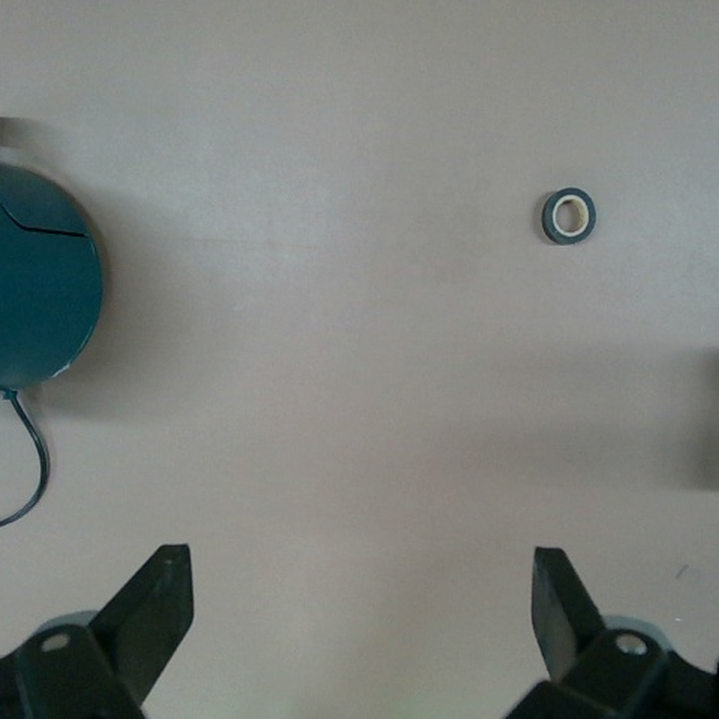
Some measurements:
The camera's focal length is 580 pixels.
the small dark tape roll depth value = 58 cm.
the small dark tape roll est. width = 5 cm.
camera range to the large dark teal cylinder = 48 cm.
